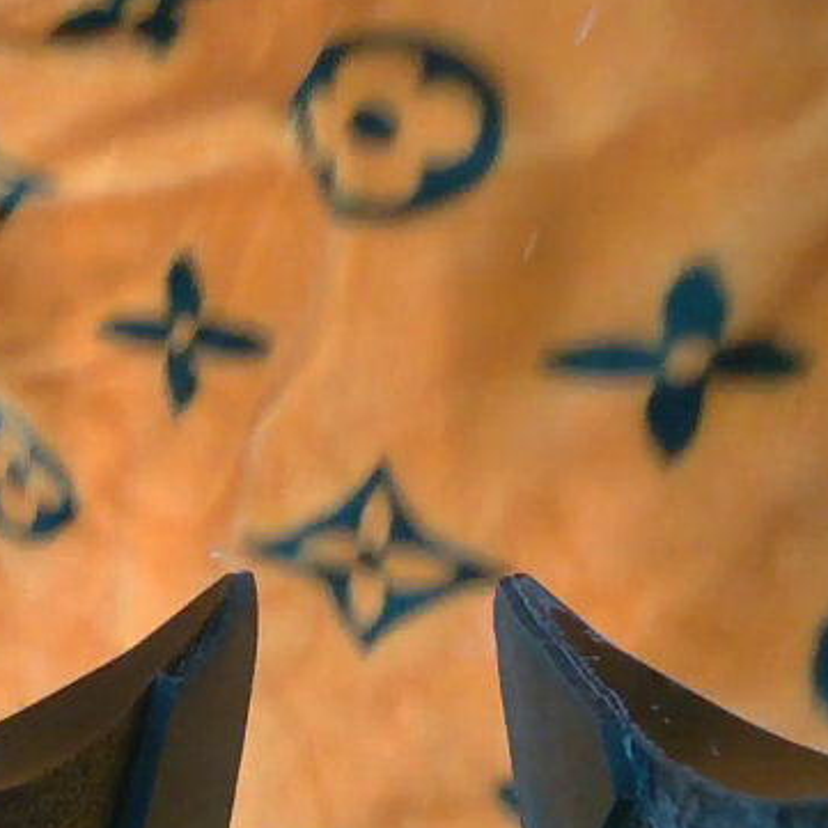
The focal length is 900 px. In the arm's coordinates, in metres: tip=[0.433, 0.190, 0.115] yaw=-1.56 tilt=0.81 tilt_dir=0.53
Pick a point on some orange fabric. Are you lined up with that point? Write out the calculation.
Orange fabric: pixel (384, 262)
Going straight down, the gripper lands at: (558, 485)
Error right in the picture ≈ -0.051 m
Error up in the picture ≈ 0.059 m
Picture right, in the arm's axes = (cos(yaw), sin(yaw)) = (cos(-1.56), sin(-1.56)) = (0.011, -1.000)
Picture up, in the arm's axes = (-sin(yaw), cos(yaw)) = (1.000, 0.011)
Move = error right × picture right + error up × picture up = -0.051 × (0.011, -1.000) + 0.059 × (1.000, 0.011) = (0.058, 0.052) m
New position = tip + move = (0.433, 0.190) + (0.058, 0.052) = (0.491, 0.242) m
Length of the move = √(0.058² + 0.052²) = 0.078 m
Lined up (within 0.02 m)? 0.078 ≥ 0.02, so no
